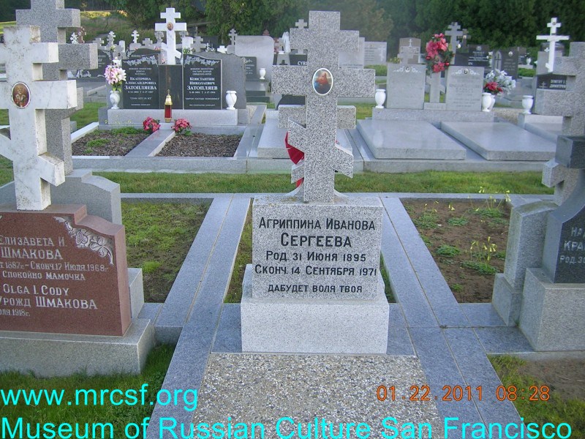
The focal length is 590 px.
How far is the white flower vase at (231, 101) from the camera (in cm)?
810.7
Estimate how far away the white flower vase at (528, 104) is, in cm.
807.8
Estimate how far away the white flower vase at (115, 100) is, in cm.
810.5
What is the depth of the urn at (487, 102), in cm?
807.2
